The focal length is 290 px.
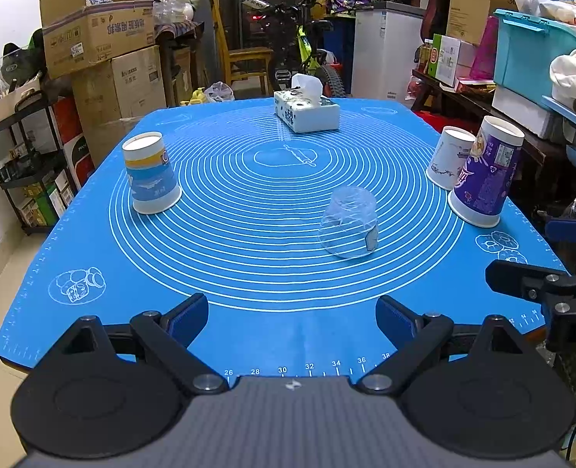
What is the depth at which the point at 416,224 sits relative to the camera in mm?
306

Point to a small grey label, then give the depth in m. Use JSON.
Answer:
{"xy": [372, 239], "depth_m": 0.269}

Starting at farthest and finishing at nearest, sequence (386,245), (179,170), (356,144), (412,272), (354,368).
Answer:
(356,144)
(179,170)
(386,245)
(412,272)
(354,368)

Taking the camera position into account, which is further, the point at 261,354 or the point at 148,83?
the point at 148,83

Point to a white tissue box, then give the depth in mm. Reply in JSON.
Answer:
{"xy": [307, 111], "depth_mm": 470}

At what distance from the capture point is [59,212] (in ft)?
3.01

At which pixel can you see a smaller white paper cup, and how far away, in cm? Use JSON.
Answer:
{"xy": [447, 158], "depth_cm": 34.1}

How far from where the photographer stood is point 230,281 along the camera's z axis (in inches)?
9.96

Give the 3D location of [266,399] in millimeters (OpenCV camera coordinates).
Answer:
(-5, 35, 54)

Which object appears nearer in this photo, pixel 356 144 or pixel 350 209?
pixel 350 209

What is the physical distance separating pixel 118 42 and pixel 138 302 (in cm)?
105.5

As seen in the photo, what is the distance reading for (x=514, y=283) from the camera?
11.4 centimetres

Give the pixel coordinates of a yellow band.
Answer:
(146, 161)

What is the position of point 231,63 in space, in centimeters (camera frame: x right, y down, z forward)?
(-42.0, -123.4, 181.5)

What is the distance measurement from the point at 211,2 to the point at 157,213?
2.07 meters

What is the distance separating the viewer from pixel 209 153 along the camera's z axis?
445 millimetres

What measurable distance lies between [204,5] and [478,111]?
1888mm

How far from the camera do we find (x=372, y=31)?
1.35 meters

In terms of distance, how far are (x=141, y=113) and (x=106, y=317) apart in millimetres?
1094

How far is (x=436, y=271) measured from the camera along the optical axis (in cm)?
25.5

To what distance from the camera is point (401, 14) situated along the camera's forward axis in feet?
3.63
